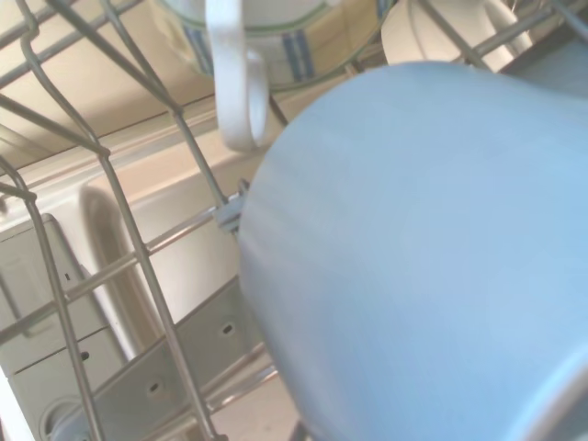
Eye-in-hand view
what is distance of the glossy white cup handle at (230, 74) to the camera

It's about 0.139 metres away.

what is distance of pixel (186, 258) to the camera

It's about 0.468 metres away.

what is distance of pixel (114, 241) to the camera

It's about 0.461 metres away.

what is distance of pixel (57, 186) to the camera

It's about 0.454 metres away.

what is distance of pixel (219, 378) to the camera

It's about 0.214 metres away.

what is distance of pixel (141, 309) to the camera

It's about 0.450 metres away.

